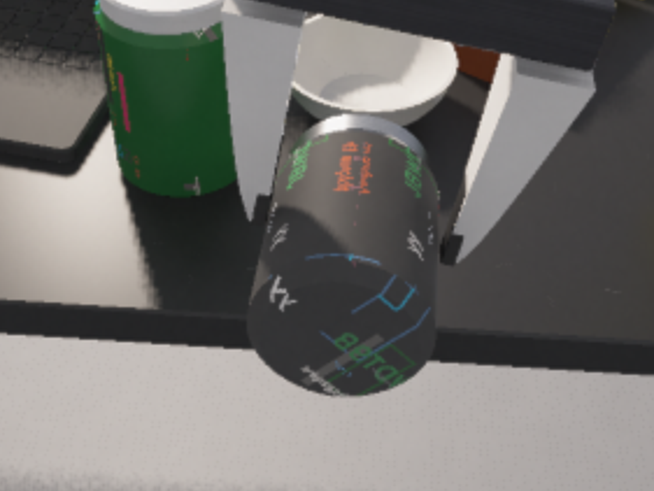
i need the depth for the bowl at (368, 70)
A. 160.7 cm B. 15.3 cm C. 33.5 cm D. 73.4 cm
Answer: D
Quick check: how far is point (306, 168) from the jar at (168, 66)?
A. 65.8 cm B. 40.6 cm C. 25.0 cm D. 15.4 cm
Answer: D
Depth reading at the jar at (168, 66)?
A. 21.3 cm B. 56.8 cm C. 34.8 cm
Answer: B
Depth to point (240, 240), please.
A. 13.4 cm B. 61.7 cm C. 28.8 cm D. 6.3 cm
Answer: B
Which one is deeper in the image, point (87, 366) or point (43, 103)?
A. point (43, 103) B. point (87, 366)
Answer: B
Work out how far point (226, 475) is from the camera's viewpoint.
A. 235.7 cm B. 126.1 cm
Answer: B
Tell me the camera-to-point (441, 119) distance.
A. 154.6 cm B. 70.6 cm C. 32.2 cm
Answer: B
